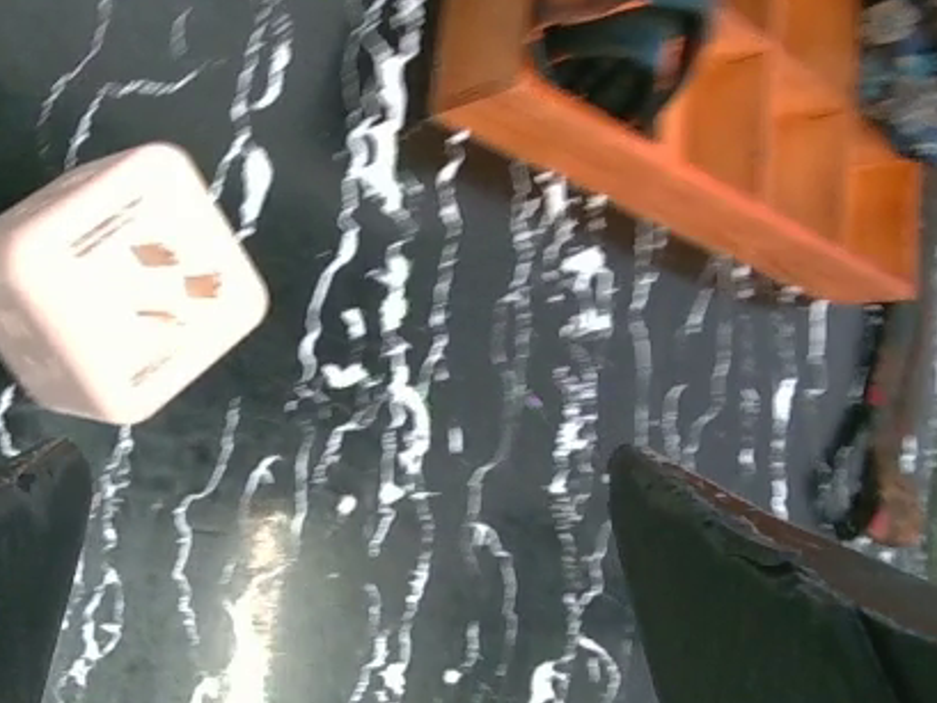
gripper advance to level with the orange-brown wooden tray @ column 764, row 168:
27 centimetres.
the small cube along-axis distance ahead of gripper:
7 centimetres.
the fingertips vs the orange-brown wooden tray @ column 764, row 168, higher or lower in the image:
Lower.
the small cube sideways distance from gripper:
6 centimetres to the left.
